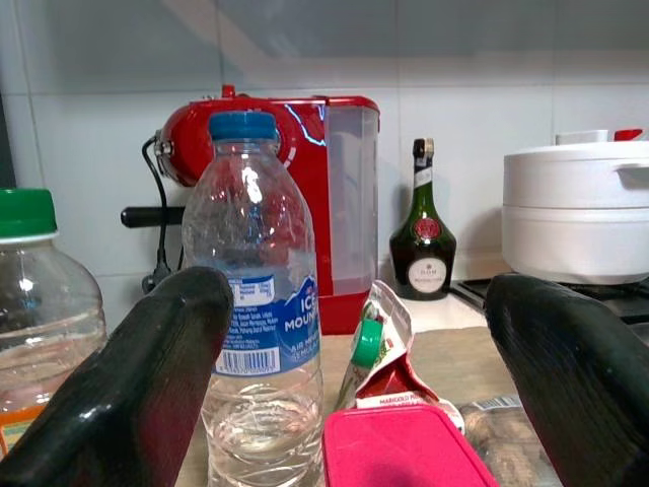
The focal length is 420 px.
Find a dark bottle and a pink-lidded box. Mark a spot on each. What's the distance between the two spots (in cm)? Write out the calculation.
Dark bottle: pixel (422, 246), depth ≈ 59.2 cm
Pink-lidded box: pixel (404, 445), depth ≈ 17.8 cm
Gap in the image plane ≈ 13.2 cm
Depth gap = 59.2 - 17.8 = 41.4 cm
Total distance = √(gap in the image plane² + depth gap²) = √(13.2² + 41.4²) = 43.5 cm
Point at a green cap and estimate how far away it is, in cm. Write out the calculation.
Position in the image: (25, 208)
Opposite edges: (28, 189), (28, 235)
Apparent span = 235 - 189 = 46 px
Real span ≈ 1.9 cm
Distance = focal length × real span / apparent span = 420 × 1.9 / 46 = 17.3 cm
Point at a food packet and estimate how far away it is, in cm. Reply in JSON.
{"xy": [379, 379], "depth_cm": 22.3}
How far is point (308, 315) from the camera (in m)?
0.185
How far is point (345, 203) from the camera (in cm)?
46.7
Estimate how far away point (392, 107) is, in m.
0.652
